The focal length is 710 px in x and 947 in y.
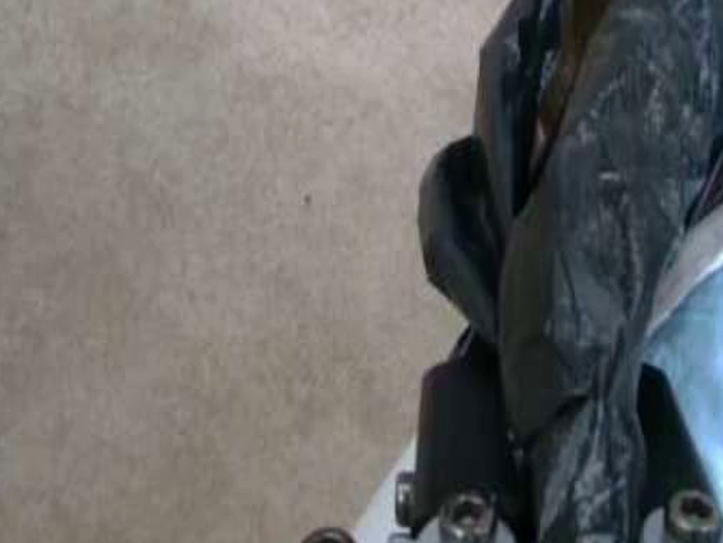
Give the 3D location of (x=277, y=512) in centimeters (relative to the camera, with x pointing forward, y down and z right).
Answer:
(53.5, 13.6, -6.1)

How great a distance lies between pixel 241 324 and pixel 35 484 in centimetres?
17.3

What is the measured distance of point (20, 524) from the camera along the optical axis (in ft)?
1.543

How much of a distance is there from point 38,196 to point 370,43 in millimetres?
380

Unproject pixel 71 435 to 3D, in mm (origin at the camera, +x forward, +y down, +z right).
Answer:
(507, 85, -193)

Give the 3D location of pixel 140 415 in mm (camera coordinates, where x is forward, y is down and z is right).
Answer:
(530, 79, -155)

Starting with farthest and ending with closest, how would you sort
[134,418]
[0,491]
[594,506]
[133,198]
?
[133,198] > [134,418] > [0,491] > [594,506]

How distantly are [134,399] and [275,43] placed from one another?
33.6 centimetres

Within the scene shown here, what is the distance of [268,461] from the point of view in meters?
0.550

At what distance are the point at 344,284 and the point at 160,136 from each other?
0.599 feet

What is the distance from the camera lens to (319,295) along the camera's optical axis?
2.090 feet

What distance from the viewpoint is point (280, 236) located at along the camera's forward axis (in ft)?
2.128

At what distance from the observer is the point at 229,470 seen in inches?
21.10

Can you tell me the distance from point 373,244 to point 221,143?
0.502 feet

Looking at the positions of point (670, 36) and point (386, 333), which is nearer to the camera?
point (670, 36)

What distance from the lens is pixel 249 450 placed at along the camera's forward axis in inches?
21.63

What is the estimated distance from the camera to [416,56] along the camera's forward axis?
84.3 centimetres

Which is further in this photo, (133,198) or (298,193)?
(298,193)

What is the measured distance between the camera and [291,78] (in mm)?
741

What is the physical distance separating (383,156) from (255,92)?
0.134 m

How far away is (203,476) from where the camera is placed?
0.527 m

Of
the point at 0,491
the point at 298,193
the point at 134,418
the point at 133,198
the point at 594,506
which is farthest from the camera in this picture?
the point at 298,193
